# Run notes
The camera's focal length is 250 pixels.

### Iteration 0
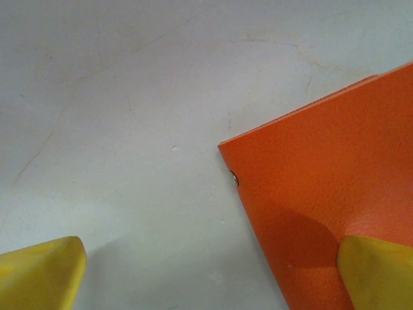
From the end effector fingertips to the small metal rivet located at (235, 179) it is 0.027 m.

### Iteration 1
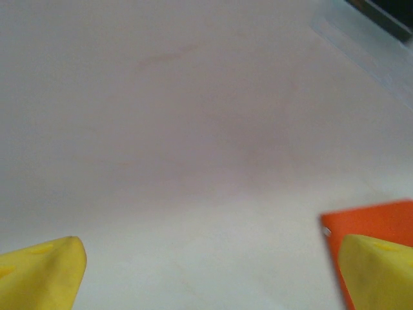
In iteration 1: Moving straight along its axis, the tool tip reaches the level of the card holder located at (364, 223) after 0.091 m.
